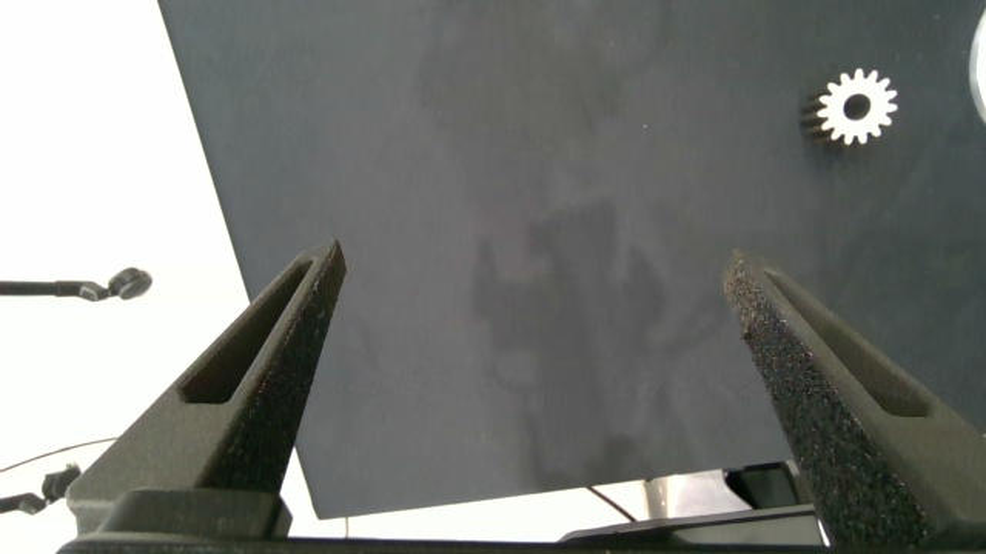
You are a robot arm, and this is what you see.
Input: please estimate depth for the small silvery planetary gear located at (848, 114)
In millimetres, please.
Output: 301 mm
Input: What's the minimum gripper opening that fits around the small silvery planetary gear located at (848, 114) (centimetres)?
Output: 4.1 cm
